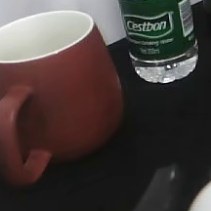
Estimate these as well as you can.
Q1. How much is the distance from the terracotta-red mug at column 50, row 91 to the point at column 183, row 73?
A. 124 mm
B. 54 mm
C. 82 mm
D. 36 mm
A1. A

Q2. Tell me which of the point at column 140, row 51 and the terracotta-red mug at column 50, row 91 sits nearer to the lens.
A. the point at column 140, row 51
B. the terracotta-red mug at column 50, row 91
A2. B

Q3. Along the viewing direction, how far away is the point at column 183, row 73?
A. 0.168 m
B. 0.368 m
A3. B

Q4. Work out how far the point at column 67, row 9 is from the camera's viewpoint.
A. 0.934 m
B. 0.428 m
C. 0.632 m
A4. B

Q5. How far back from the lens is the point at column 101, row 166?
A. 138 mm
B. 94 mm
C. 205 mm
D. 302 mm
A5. D

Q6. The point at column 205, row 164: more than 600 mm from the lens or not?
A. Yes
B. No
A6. B

